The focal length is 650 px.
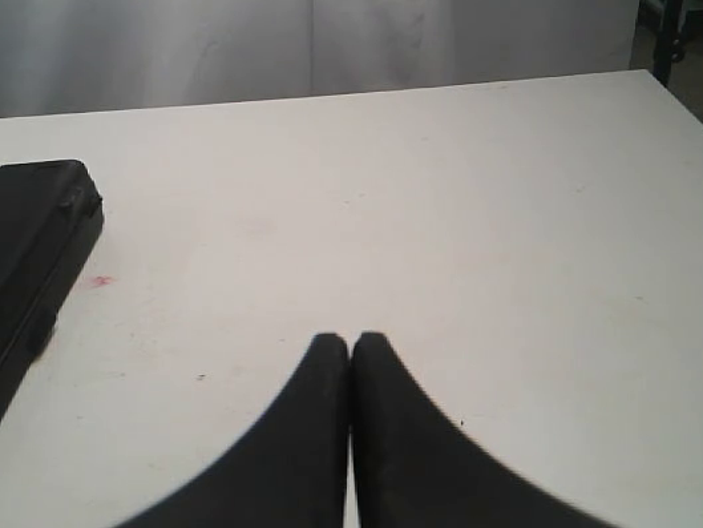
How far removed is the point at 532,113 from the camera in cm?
60.6

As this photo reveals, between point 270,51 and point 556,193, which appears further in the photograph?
point 270,51

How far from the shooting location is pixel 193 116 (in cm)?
65.4

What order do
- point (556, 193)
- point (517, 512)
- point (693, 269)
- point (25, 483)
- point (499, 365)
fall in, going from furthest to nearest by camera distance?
point (556, 193) > point (693, 269) > point (499, 365) > point (25, 483) > point (517, 512)

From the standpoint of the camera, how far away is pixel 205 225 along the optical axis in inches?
19.39

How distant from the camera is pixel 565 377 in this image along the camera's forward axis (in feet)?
1.161

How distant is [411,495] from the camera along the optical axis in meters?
0.066

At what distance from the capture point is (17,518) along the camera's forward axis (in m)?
0.306

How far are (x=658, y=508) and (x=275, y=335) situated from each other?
21.2 cm

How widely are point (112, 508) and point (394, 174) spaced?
0.327 m

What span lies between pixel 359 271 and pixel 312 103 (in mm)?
286

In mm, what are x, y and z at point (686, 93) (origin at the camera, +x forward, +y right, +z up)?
(2377, 1203, 613)

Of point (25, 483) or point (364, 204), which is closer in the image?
point (25, 483)

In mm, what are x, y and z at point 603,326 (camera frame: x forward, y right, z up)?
(382, 144, -35)

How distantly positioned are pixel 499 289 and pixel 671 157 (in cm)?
22.2

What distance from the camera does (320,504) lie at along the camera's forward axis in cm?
6.4

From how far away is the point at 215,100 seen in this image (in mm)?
828

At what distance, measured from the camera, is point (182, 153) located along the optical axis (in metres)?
0.588

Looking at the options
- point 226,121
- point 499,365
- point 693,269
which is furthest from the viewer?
point 226,121

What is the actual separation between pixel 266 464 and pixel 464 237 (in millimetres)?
398

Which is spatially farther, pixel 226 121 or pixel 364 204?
pixel 226 121

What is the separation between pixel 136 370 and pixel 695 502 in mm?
287

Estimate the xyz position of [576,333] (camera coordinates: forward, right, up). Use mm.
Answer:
(379, 128, -39)
